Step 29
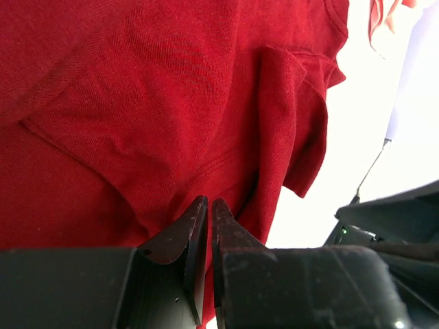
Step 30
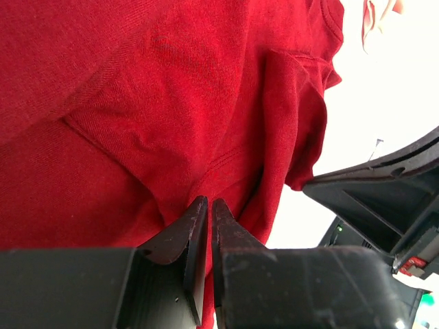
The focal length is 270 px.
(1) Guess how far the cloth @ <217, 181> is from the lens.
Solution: 18 centimeters
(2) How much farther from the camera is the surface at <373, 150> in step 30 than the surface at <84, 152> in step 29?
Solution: 57 centimeters
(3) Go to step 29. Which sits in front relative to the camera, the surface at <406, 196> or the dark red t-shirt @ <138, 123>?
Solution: the dark red t-shirt @ <138, 123>
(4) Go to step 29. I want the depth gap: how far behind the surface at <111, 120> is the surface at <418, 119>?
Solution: 50 centimeters
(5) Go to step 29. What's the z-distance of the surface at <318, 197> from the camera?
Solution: 38 centimeters
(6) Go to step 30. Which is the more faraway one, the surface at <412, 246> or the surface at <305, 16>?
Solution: the surface at <305, 16>
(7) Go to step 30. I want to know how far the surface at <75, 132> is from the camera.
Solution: 10 centimeters
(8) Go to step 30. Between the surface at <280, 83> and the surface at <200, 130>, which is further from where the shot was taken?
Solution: the surface at <280, 83>
